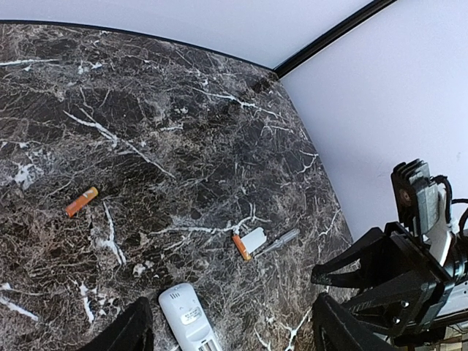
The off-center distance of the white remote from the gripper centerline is 5.1 cm to the left.
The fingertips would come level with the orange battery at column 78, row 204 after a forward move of 13.3 cm.
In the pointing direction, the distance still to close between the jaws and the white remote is 9.9 cm.
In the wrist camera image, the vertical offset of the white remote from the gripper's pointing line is 14.2 cm down.
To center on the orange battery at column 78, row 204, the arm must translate left.
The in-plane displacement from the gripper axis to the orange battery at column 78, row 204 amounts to 15.8 cm to the left and 3.2 cm down.
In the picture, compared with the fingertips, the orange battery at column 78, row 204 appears higher.
